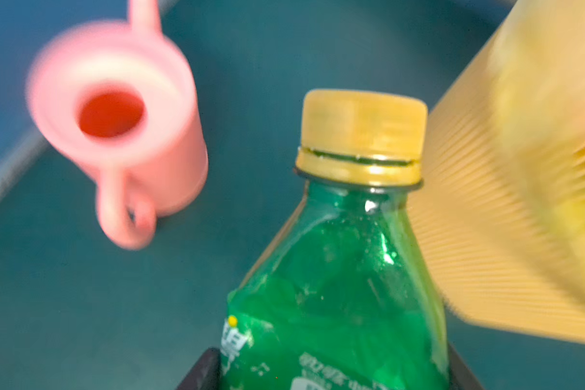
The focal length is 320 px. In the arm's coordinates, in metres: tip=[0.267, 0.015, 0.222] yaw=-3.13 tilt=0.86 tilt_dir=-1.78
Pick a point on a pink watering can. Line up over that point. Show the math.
Pink watering can: at (113, 107)
Going straight down, the gripper lands at: (314, 358)
Offset right in the image ≈ -0.109 m
Offset up in the image ≈ 0.130 m
Image right, in the arm's axes = (cos(yaw), sin(yaw)) = (cos(-3.13), sin(-3.13)) = (-1.000, -0.012)
Image up, in the arm's axes = (-sin(yaw), cos(yaw)) = (0.012, -1.000)
Move = offset right * image right + offset up * image up = -0.109 * (-1.000, -0.012) + 0.130 * (0.012, -1.000) = (0.111, -0.129) m
New position = tip + move = (0.267, 0.015) + (0.111, -0.129) = (0.378, -0.114) m
Length of the move = sqrt(0.111^2 + (-0.129)^2) = 0.170 m
Lined up before the move (within 0.02 m)? 0.170 >= 0.02, so no
